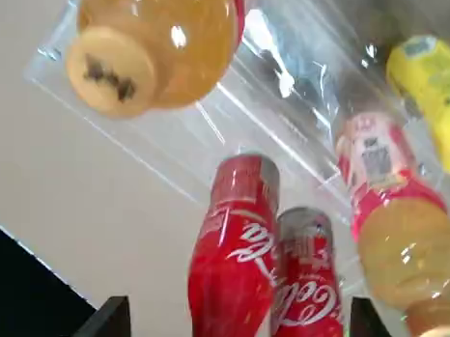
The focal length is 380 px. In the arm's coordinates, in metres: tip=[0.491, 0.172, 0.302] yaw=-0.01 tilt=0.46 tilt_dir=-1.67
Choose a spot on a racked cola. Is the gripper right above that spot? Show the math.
Racked cola: at (234, 283)
Going straight down, the gripper lands at: (272, 72)
Offset right in the image ≈ -0.010 m
Offset up in the image ≈ -0.026 m
Image right, in the arm's axes = (cos(yaw), sin(yaw)) = (cos(-0.01), sin(-0.01)) = (1.000, -0.010)
Image up, in the arm's axes = (-sin(yaw), cos(yaw)) = (0.010, 1.000)
Move = offset right · image right + offset up · image up = -0.010 · (1.000, -0.010) + (-0.026) · (0.010, 1.000) = (-0.010, -0.026) m
New position = tip + move = (0.491, 0.172) + (-0.010, -0.026) = (0.481, 0.146) m
Distance to move = √((-0.010)² + (-0.026)²) = 0.028 m
Lined up (within 0.02 m)? 0.028 ≥ 0.02, so no
